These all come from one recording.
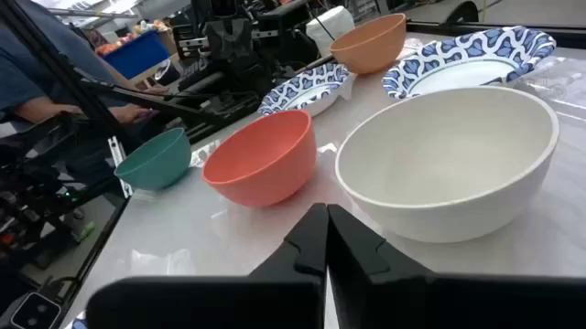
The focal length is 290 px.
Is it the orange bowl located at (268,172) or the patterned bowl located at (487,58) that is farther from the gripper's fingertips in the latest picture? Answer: The patterned bowl
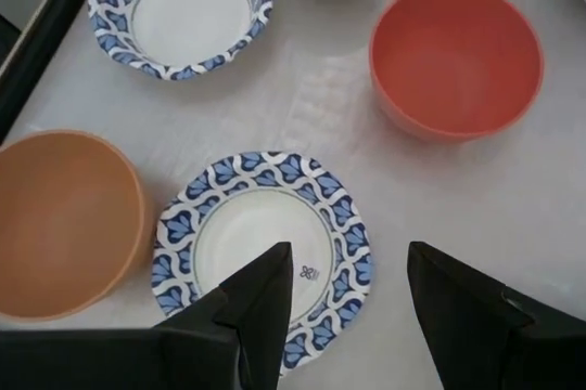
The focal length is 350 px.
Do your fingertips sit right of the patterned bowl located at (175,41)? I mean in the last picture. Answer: Yes
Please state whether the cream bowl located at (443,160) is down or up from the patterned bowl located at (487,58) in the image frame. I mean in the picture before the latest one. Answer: Down
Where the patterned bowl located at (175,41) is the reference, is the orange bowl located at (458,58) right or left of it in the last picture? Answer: Right
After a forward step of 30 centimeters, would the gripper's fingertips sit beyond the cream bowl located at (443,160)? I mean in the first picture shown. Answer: Yes
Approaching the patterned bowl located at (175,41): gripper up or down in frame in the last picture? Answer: Up
